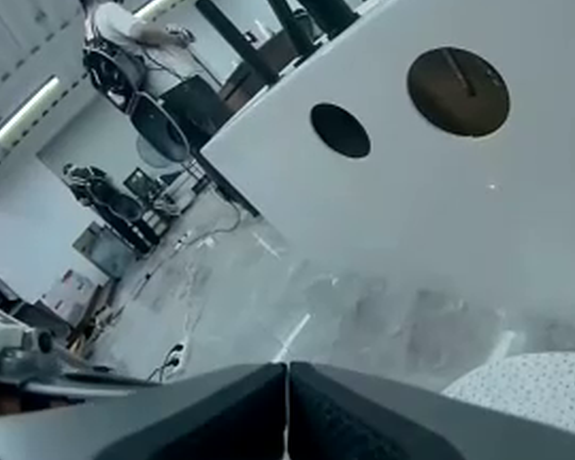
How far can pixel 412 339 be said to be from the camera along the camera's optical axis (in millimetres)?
665

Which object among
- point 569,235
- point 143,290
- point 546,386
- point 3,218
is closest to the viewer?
point 569,235

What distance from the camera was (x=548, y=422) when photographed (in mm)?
357

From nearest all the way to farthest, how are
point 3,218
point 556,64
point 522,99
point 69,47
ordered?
point 556,64 < point 522,99 < point 69,47 < point 3,218

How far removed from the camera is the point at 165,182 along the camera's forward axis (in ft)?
16.839

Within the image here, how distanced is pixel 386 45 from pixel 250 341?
1.051 meters

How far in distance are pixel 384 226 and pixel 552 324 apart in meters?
0.358

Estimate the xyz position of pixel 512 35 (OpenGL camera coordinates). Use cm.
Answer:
(17.6, 15.1, -19.5)

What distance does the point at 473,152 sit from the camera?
320mm

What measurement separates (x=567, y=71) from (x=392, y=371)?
0.627 metres

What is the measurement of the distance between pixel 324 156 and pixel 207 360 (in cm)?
103.4

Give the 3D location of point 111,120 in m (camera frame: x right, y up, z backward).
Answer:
(-2.968, 1.818, -4.876)

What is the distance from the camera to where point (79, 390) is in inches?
7.07

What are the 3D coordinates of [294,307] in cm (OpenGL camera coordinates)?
(2.5, -26.4, -107.9)

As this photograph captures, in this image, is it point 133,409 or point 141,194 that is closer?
point 133,409

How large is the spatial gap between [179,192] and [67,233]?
2.072 m

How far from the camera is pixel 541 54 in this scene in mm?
189

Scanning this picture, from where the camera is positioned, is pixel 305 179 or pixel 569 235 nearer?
pixel 569 235

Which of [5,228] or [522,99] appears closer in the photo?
[522,99]

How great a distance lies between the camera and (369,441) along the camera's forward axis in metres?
0.065

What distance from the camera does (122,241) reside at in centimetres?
489.6

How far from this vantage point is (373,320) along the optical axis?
786mm

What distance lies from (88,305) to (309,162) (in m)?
5.337
